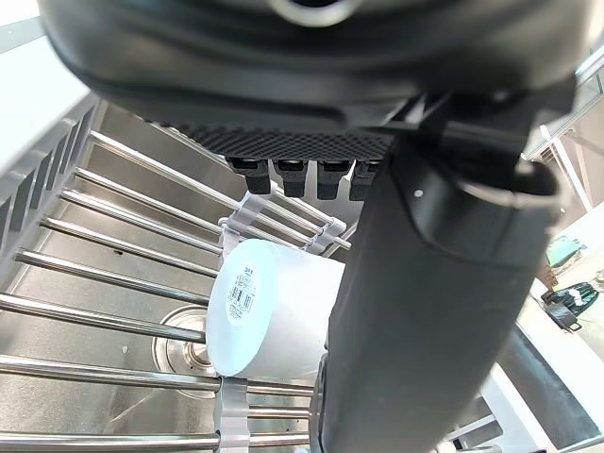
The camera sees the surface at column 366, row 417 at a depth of 6.1 cm.
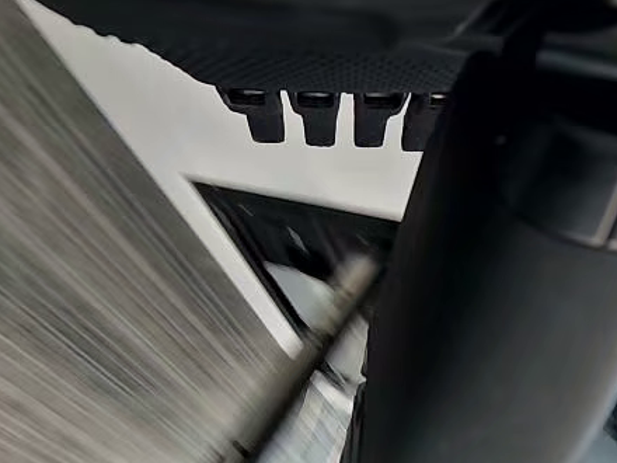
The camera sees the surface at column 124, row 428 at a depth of 82.1 cm.
